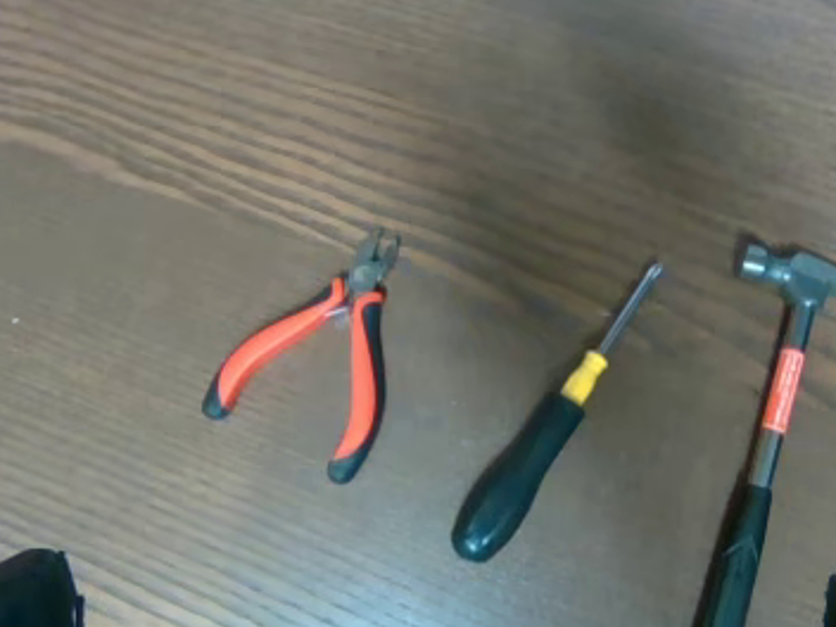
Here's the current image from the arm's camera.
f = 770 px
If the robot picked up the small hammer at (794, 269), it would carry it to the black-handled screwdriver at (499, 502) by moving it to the left in the frame.
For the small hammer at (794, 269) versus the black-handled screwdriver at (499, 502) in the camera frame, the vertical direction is up.
